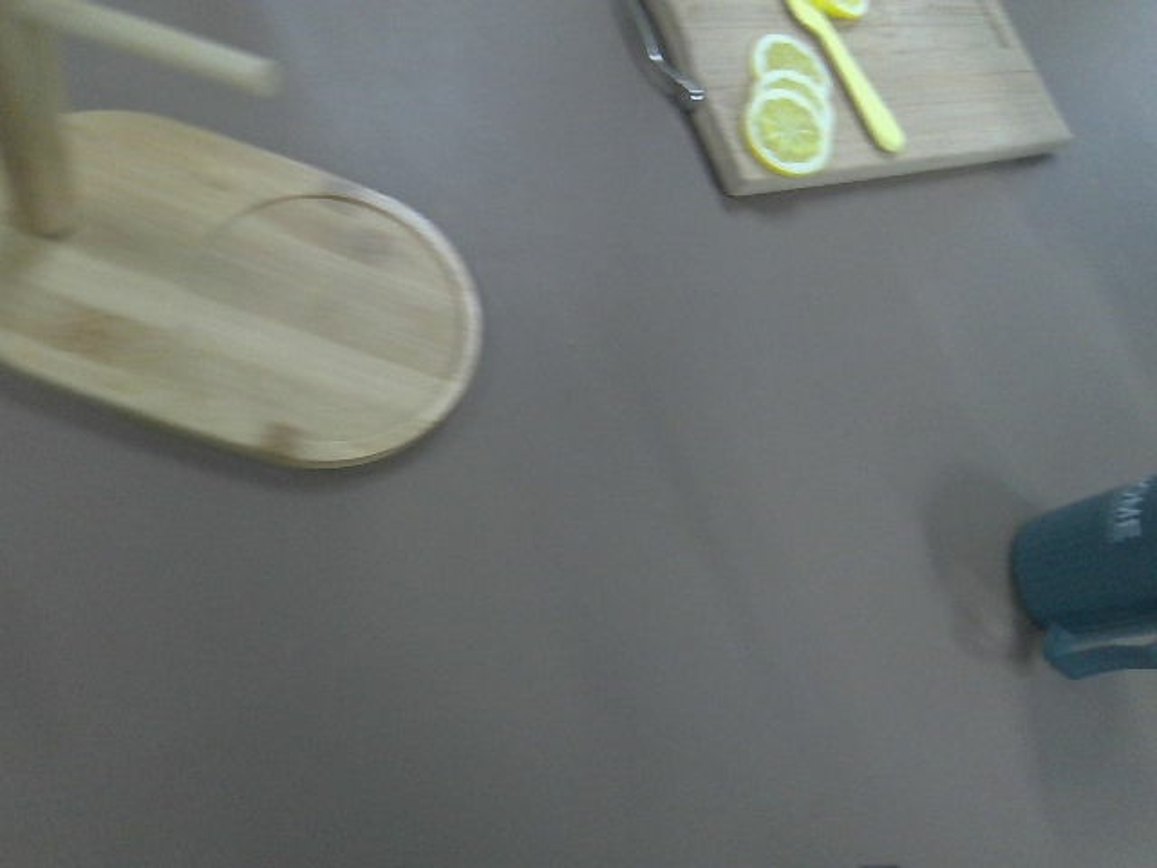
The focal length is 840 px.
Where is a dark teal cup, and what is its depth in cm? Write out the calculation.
Position in the image: (1087, 556)
Edges: (1084, 500), (1084, 675)
Span in the image = 675 − 500 = 175 px
Actual span ≈ 9.2 cm
Depth = focal length × actual span ÷ span in the image = 840 × 9.2 ÷ 175 = 44.2 cm
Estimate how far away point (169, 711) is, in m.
0.300
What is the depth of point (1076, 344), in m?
0.575
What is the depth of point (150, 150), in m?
0.359
